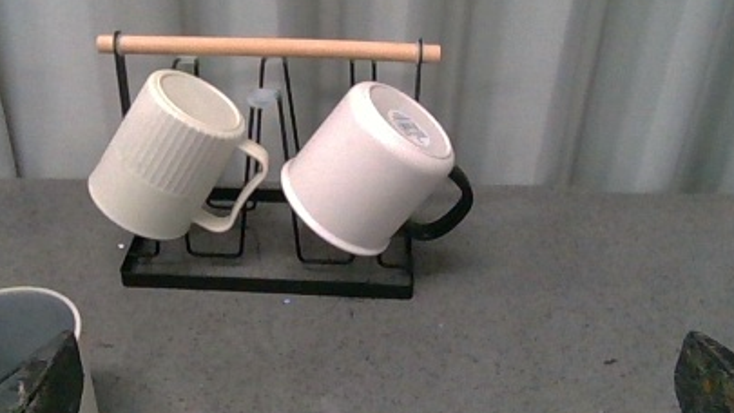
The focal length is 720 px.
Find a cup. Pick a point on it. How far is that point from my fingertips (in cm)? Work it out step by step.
Where the fingertips would meet: pixel (362, 350), depth ≈ 10.0 cm
Cup: pixel (379, 156), depth ≈ 45.7 cm
Ahead = object depth − fingertip depth = 45.7 − 10.0 = 35.7 cm
Right of the fingertips ≈ 3.9 cm
Down from the fingertips ≈ -4.2 cm
Total distance = √(ahead² + right² + down²) = √(35.7² + 3.9² + (-4.2)²) = 36.2 cm
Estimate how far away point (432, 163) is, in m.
0.46
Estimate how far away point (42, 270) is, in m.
0.58
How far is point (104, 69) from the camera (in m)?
0.55
